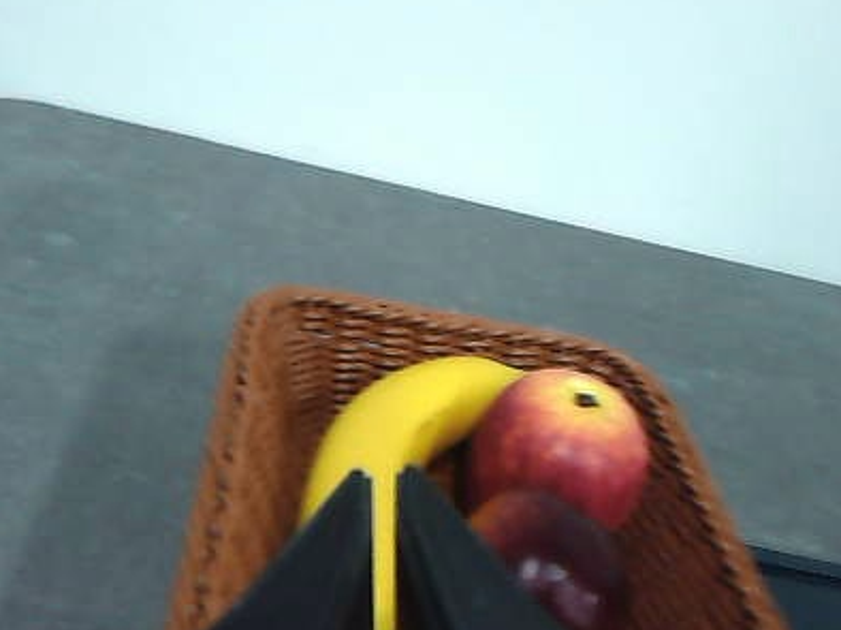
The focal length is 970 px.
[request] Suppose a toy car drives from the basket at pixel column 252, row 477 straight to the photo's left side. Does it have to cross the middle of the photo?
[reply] No.
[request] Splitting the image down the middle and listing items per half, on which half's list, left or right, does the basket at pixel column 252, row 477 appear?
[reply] Left.
